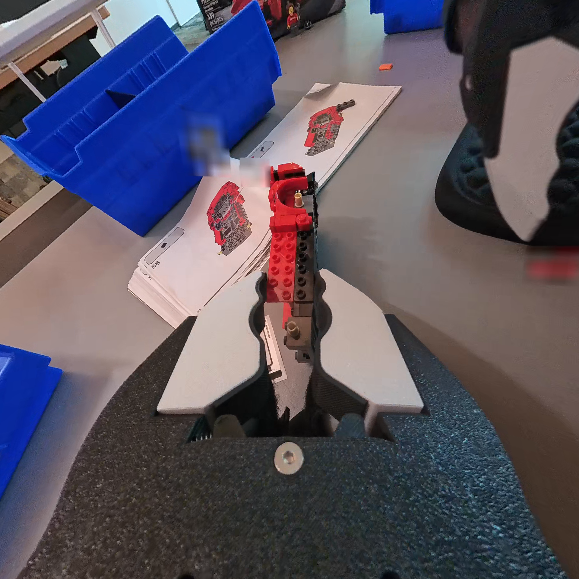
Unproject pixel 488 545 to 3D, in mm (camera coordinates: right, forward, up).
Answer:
(32, 39, -41)

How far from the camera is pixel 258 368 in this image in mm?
73

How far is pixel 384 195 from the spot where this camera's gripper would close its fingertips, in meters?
0.142

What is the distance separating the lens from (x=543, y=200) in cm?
12.5

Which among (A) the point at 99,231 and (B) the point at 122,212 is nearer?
(B) the point at 122,212

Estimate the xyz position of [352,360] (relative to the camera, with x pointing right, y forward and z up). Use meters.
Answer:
(0.020, 0.075, -0.022)

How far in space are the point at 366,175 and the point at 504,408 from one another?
213 mm

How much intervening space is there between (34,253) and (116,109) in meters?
0.244

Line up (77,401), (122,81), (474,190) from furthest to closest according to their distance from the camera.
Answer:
1. (122,81)
2. (77,401)
3. (474,190)

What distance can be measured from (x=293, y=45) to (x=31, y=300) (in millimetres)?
591

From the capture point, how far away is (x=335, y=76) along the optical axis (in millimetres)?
355

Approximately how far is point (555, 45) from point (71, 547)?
0.208 meters

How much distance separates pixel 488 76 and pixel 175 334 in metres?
0.169

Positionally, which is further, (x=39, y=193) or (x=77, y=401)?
(x=39, y=193)

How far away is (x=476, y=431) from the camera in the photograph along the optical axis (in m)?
0.057

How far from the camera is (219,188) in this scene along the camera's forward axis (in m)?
0.270

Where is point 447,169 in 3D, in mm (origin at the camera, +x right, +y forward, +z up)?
(129, 199, 98)

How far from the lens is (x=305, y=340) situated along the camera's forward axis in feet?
0.409

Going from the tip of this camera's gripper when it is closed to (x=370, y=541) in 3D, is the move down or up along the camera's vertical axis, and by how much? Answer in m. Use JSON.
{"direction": "down", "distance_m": 0.050}

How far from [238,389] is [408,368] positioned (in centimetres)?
5.0

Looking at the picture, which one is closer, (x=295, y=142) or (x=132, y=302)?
(x=132, y=302)

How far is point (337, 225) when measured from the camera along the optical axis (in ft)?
0.732

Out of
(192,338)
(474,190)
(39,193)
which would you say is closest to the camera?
(192,338)

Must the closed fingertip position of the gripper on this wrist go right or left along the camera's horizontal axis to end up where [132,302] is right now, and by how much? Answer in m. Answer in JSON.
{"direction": "left", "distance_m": 0.161}

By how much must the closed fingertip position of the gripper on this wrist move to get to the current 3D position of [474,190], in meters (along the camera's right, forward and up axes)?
(0.137, 0.035, 0.065)

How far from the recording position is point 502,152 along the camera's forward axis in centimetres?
11.9

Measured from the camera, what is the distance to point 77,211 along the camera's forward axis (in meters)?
0.376
